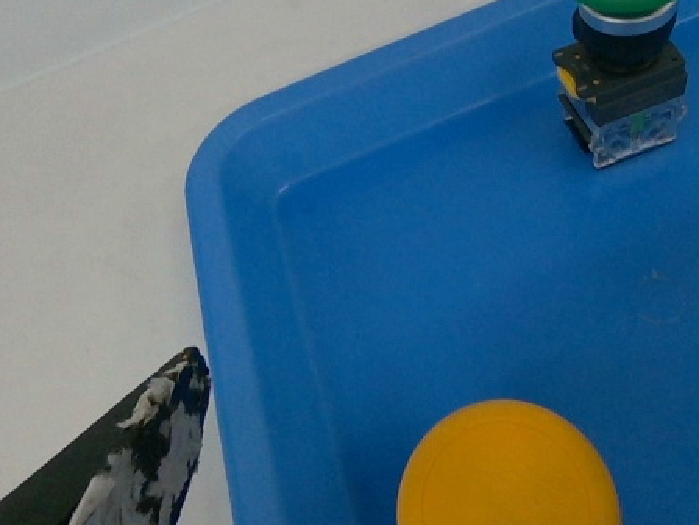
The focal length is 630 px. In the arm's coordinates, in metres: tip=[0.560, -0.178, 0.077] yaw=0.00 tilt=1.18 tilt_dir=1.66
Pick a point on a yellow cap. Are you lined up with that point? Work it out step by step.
Yellow cap: pixel (507, 497)
Spot straight below the gripper: (485, 409)
Offset right in the image ~ 0.002 m
Offset up in the image ~ -0.015 m
Image right, in the arm's axes = (cos(yaw), sin(yaw)) = (cos(0.00), sin(0.00)) = (1.000, 0.000)
Image up, in the arm's axes = (-sin(yaw), cos(yaw)) = (0.000, 1.000)
Move = offset right * image right + offset up * image up = 0.002 * (1.000, 0.000) + (-0.015) * (0.000, 1.000) = (0.002, -0.015) m
New position = tip + move = (0.560, -0.178) + (0.002, -0.015) = (0.562, -0.193) m
Distance to move = sqrt(0.002**2 + (-0.015)**2) = 0.015 m
Lined up (within 0.02 m)? 0.015 < 0.02, so yes
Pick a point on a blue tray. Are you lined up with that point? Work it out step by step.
Blue tray: pixel (414, 249)
Spot straight below the gripper: (485, 409)
Offset right in the image ~ -0.030 m
Offset up in the image ~ 0.091 m
Image right, in the arm's axes = (cos(yaw), sin(yaw)) = (cos(0.00), sin(0.00)) = (1.000, 0.000)
Image up, in the arm's axes = (-sin(yaw), cos(yaw)) = (0.000, 1.000)
Move = offset right * image right + offset up * image up = -0.030 * (1.000, 0.000) + 0.091 * (0.000, 1.000) = (-0.030, 0.091) m
New position = tip + move = (0.560, -0.178) + (-0.030, 0.091) = (0.530, -0.087) m
Distance to move = sqrt((-0.030)**2 + 0.091**2) = 0.096 m
Lined up (within 0.02 m)? 0.096 >= 0.02, so no
